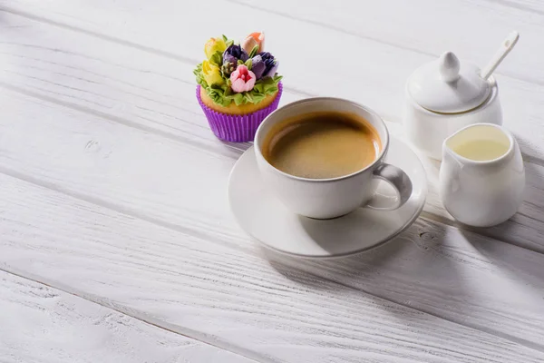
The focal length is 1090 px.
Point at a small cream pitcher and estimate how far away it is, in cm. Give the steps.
Pixel: (481, 175)
Endpoints: (480, 123), (482, 226)
Size in pixels = √((482 − 480)² + (226 − 123)²) = 103 px
True size ≈ 7.7 cm
Depth = focal length × true size / size in pixels = 1090 × 7.7 / 103 = 81.5 cm
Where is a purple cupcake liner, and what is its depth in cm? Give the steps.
Pixel: (237, 122)
Endpoints: (209, 124), (276, 107)
Size in pixels = √((276 − 209)² + (124 − 107)²) = 69 px
True size ≈ 5.8 cm
Depth = focal length × true size / size in pixels = 1090 × 5.8 / 69 = 91.6 cm
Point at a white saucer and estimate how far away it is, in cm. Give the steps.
Pixel: (321, 231)
Endpoints: (234, 215), (421, 210)
Size in pixels = √((421 − 234)² + (215 − 210)²) = 187 px
True size ≈ 14.2 cm
Depth = focal length × true size / size in pixels = 1090 × 14.2 / 187 = 82.8 cm
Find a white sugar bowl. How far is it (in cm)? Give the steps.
Pixel: (447, 102)
Endpoints: (405, 129), (491, 76)
Size in pixels = √((491 − 405)² + (129 − 76)²) = 101 px
True size ≈ 8.0 cm
Depth = focal length × true size / size in pixels = 1090 × 8.0 / 101 = 86.3 cm
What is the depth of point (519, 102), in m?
0.94
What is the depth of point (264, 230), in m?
0.83
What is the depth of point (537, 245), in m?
0.82
